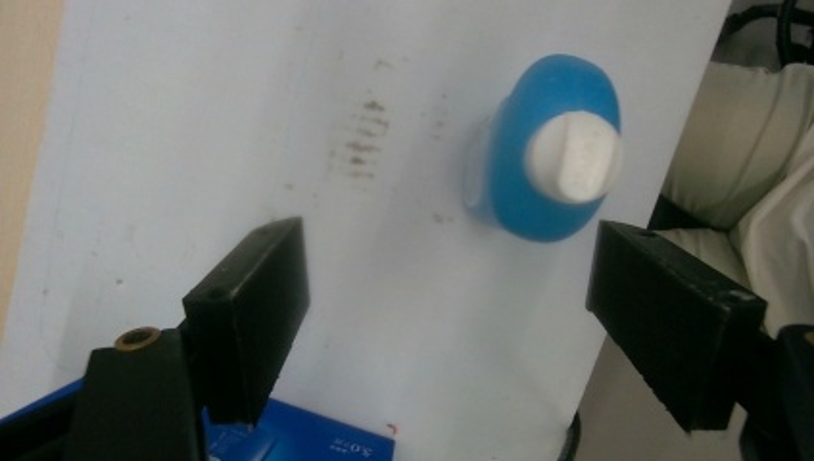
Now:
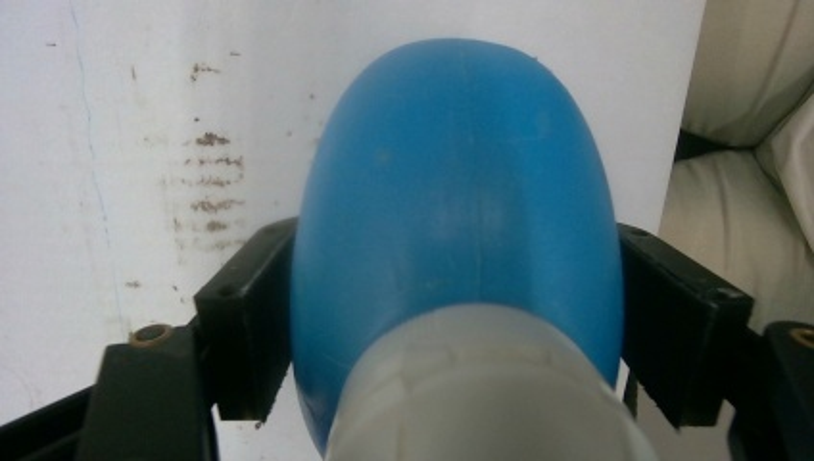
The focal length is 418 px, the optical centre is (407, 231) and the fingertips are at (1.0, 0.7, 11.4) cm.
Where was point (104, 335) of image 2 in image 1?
[254, 216]
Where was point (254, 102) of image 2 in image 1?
[408, 90]
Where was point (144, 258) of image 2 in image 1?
[302, 170]
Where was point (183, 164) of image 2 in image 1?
[350, 116]
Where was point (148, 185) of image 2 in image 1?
[323, 124]
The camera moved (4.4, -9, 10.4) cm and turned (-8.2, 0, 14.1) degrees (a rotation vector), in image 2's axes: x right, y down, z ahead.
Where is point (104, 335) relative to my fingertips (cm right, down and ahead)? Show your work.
Match in image 1: (254, 216)
Lens distortion: small
Corrected for the turn = (254, 216) rotated by (8.2, 0, -14.1) degrees = (246, 194)
Shift in x = 246 − 104 = 142 px
Pixels from centre = 246 − 407 = -161 px
Depth = (focal length × move right − pixels from centre × move ahead) ÷ shift = (418 × 4.4 − (-161) × 10.4) ÷ 142 = (1839.2 − (-1674.4)) ÷ 142 = 3513.6 ÷ 142 = 24.7 cm
Right of the camera ≈ -18.1 cm
Down from the camera ≈ 6.2 cm
From the fingertips = (right, down, depth) − fingertips = (-18.1, 6.2, 24.7) − (1.0, 0.7, 11.4) = (-19.1, 5.5, 13.3) cm
Between the fingers? no
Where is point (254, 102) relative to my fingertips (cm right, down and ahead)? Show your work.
Match in image 1: (408, 90)
Lens distortion: small
Corrected for the turn = (408, 90) rotated by (8.2, 0, -14.1) degrees = (364, 24)
Shift in x = 364 − 254 = 110 px
Pixels from centre = 364 − 407 = -43 px
Depth = (focal length × move right − pixels from centre × move ahead) ÷ shift = (418 × 4.4 − (-43) × 10.4) ÷ 110 = (1839.2 − (-447.2)) ÷ 110 = 2286.4 ÷ 110 = 20.8 cm
Right of the camera = (x − centre x) × depth ÷ focal length = (254 − 407) × 20.8 ÷ 418 = -7.6 cm
Down from the camera = (y − centre y) × depth ÷ focal length = (102 − 231) × 20.8 ÷ 418 = -6.4 cm
From the fingertips = (right, down, depth) − fingertips = (-7.6, -6.4, 20.8) − (1.0, 0.7, 11.4) = (-8.6, -7.1, 9.4) cm
Between the fingers? no
